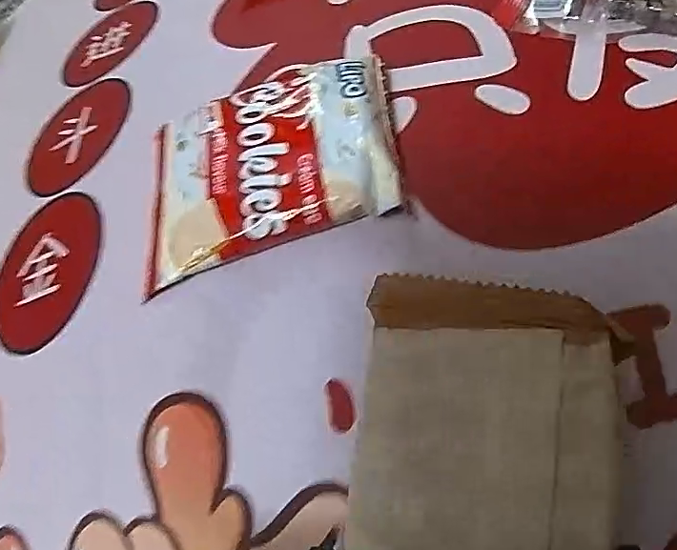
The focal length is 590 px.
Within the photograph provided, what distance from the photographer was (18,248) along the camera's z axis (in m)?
0.207

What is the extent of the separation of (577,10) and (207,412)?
0.596 feet

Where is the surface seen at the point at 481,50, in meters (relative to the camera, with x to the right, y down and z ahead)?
(0.045, -0.081, 0.192)

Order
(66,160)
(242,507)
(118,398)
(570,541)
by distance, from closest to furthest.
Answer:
(570,541), (242,507), (118,398), (66,160)

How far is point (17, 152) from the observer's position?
0.243 metres

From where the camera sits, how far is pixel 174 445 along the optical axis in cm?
14.7

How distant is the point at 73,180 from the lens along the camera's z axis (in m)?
0.215

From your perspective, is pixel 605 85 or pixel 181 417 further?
pixel 605 85

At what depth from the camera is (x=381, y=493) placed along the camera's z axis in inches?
4.52

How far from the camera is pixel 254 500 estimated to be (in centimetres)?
13.4

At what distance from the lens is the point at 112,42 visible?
0.265 meters

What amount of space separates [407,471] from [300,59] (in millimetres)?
158

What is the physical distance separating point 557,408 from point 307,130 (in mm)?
105

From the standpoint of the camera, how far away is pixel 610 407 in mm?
109

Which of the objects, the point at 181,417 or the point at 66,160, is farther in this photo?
the point at 66,160

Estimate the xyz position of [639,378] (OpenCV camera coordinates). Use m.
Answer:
(0.071, 0.023, 0.124)

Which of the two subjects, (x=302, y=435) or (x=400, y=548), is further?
(x=302, y=435)

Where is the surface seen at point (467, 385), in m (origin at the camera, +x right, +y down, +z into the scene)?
(0.027, 0.023, 0.120)

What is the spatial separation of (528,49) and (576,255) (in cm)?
8.8

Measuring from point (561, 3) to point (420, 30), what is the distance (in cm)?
5.2

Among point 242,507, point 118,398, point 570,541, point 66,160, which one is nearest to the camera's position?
point 570,541

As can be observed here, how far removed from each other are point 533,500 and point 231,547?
7.4 centimetres

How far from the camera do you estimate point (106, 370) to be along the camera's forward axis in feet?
0.544
